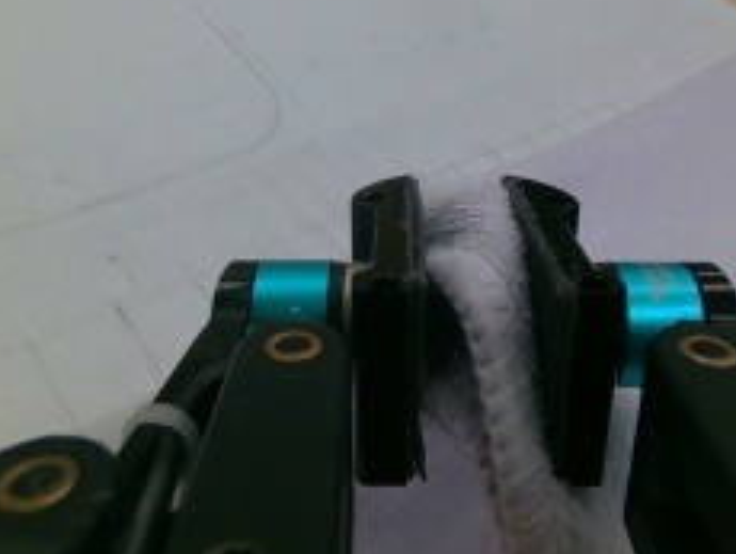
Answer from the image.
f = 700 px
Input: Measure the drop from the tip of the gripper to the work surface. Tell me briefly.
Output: The drop is 0.062 m.
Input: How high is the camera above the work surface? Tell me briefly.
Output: The camera is at 0.140 m.
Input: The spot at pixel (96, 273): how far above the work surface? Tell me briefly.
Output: It's 0.000 m up.
